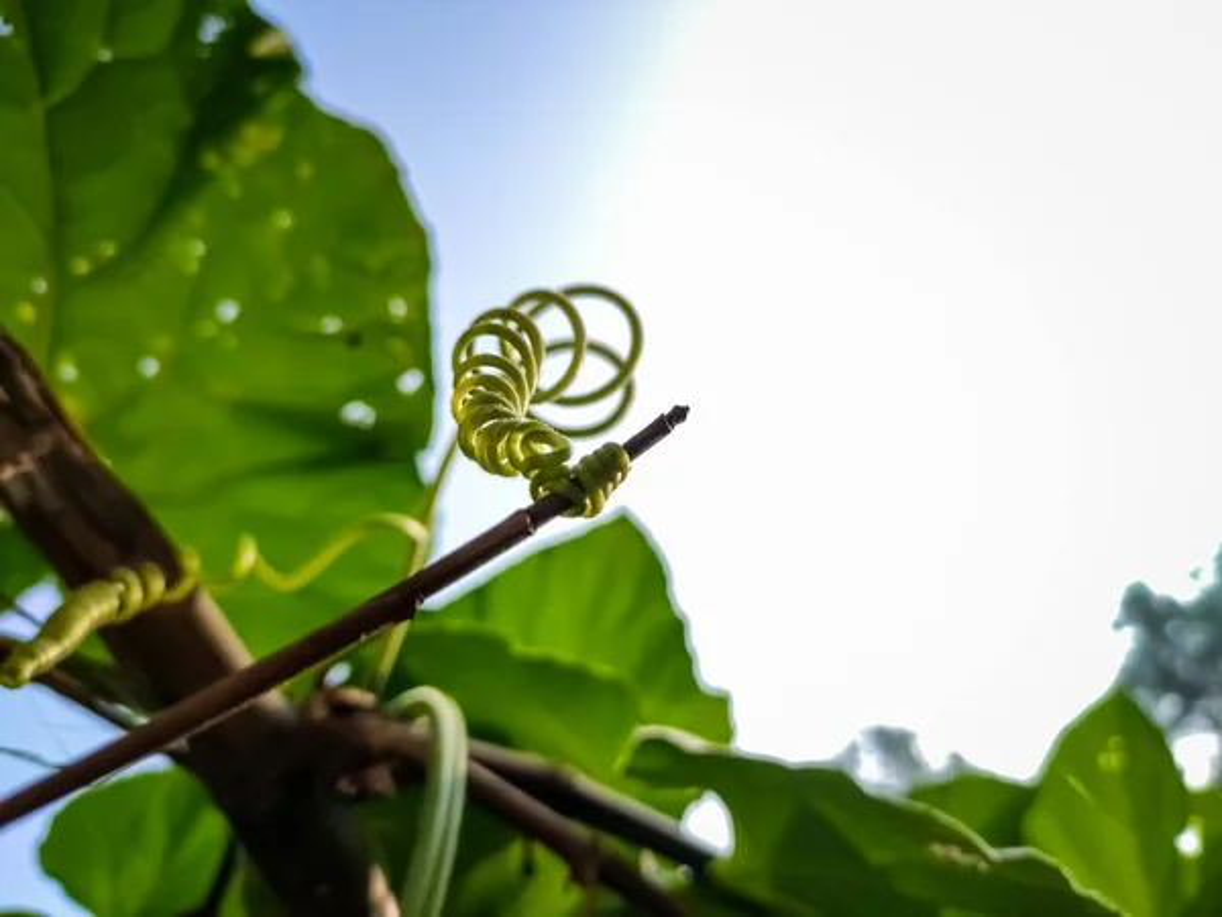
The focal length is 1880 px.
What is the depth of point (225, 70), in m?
0.305
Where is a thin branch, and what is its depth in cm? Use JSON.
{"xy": [595, 805], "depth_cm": 28.2}
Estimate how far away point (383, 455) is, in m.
0.344
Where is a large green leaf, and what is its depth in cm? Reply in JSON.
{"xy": [605, 622], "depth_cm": 34.6}
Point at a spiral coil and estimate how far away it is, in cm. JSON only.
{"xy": [520, 392], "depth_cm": 21.9}
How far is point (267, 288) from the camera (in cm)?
32.3
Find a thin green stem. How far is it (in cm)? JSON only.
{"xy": [410, 569], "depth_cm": 30.1}
